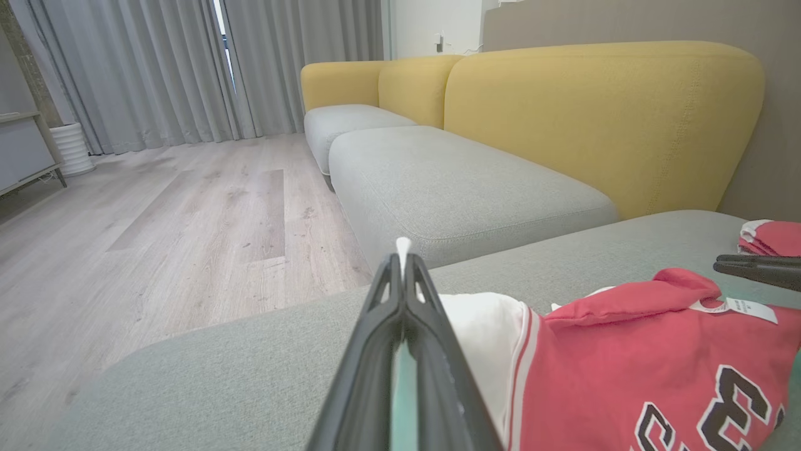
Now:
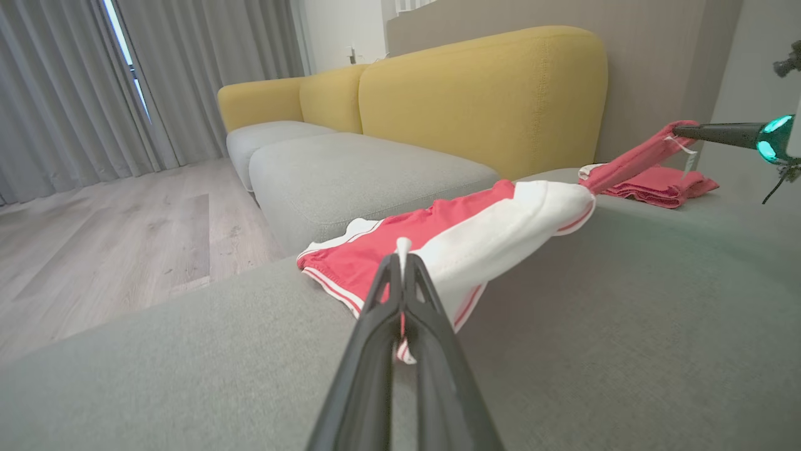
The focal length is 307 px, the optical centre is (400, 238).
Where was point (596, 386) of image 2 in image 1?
out of view
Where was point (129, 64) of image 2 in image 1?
[222, 33]
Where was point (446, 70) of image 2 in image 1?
[561, 76]
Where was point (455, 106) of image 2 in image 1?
[566, 117]
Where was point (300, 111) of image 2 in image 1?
[377, 96]
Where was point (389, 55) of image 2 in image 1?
[483, 47]
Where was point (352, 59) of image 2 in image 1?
[438, 47]
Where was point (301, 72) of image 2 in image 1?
[381, 54]
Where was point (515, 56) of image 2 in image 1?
[658, 73]
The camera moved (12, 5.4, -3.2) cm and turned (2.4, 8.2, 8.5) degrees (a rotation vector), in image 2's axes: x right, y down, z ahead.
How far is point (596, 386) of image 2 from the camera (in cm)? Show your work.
Same point in image 1: out of view, so can't triangulate
Depth ≈ 21.4 cm
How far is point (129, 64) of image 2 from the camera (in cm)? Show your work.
Same point in image 1: (222, 33)
Lens distortion: too large to triangulate
Depth ≈ 255.8 cm
